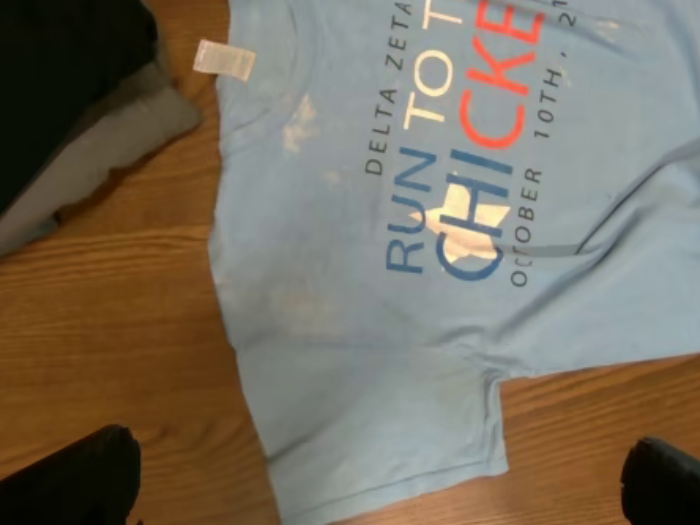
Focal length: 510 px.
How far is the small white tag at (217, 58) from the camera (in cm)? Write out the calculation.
Real size ≈ 4.5 cm
Endpoints: (198, 54), (253, 67)
Size in the image = √((253 - 198)² + (67 - 54)²) = 57 px
Depth = focal length × real size / size in the image = 510 × 4.5 / 57 = 40.3 cm
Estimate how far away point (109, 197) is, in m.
0.409
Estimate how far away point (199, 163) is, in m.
0.416
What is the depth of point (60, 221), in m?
0.406
